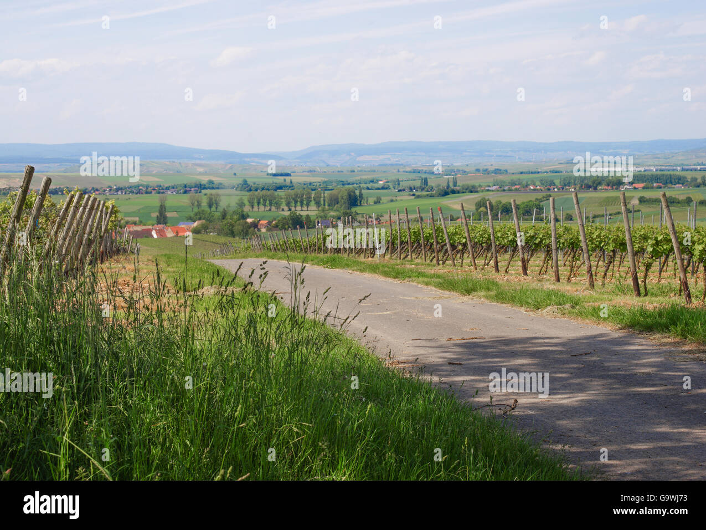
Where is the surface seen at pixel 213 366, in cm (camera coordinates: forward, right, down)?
(366, -83, 60)

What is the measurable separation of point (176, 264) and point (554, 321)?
56.3 feet

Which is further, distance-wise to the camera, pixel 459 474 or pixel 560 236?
pixel 560 236

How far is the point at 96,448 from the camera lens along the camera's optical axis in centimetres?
284

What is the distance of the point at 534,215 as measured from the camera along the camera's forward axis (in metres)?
28.8

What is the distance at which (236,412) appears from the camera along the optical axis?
10.5 ft

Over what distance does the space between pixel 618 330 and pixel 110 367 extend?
704 centimetres

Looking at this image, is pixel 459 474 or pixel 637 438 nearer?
pixel 459 474

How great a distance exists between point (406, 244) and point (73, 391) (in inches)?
1258

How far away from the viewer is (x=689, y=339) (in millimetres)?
7409

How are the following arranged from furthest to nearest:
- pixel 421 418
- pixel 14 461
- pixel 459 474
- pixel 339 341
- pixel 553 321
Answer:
pixel 553 321 → pixel 339 341 → pixel 421 418 → pixel 459 474 → pixel 14 461

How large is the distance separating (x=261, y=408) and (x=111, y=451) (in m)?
0.84

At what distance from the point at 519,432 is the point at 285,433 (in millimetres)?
2034

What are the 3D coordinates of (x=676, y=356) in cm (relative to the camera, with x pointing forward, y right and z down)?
(681, 359, 101)

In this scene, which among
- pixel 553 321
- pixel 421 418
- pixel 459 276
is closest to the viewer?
pixel 421 418

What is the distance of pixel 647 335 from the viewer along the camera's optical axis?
8.00 meters

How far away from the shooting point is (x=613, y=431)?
4.50 m

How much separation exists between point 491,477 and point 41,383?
241 cm

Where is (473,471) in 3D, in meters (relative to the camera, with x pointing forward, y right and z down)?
(3.23, 0.63, 1.09)

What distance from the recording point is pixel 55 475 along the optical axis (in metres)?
2.67

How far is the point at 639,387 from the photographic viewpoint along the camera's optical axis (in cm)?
567

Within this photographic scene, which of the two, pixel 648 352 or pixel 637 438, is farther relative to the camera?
pixel 648 352

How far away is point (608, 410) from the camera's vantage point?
197 inches
